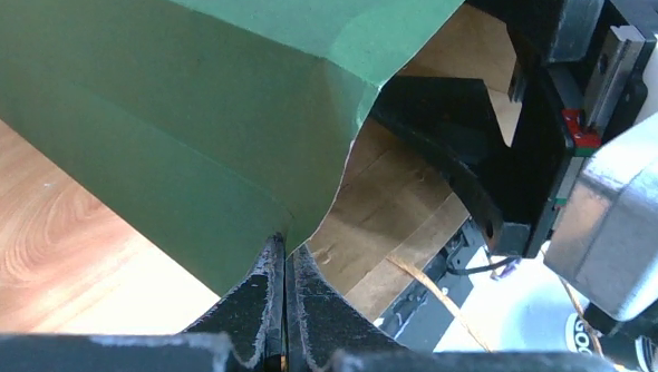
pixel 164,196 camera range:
7 inches
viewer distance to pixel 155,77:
6 inches
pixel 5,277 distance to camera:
11 inches
